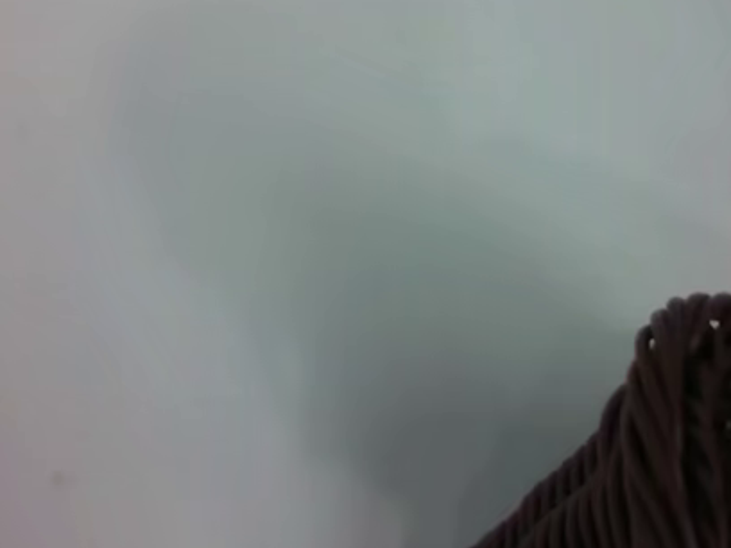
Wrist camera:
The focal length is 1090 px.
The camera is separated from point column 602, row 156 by 40.3cm.
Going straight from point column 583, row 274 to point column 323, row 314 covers 10.2cm.
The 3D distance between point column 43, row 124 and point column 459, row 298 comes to 13.4cm.
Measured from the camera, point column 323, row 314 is 32.1cm away.
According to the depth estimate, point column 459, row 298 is 34.5cm from the camera.
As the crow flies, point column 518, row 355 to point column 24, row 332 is 15.0cm.
